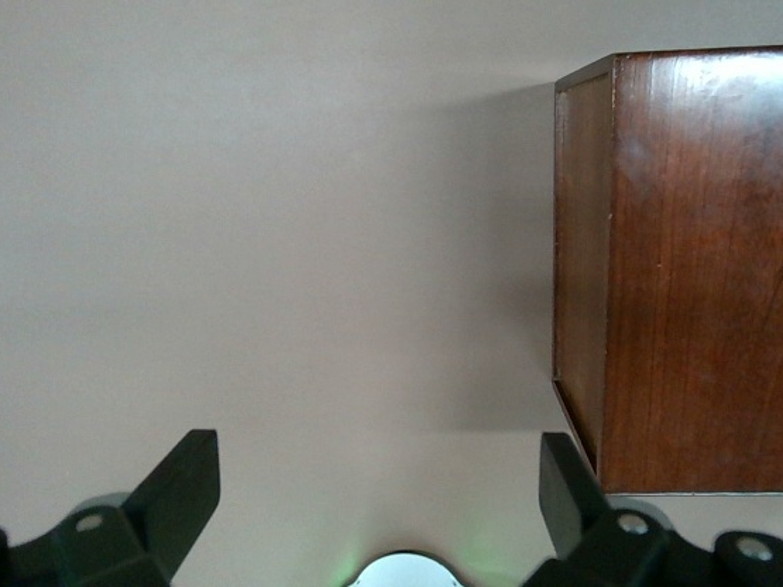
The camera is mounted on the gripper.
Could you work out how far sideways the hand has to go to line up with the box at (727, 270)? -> 0.24 metres right
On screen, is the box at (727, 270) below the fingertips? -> No
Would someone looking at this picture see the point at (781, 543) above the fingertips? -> No
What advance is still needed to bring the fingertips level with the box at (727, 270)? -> Approx. 0.24 metres
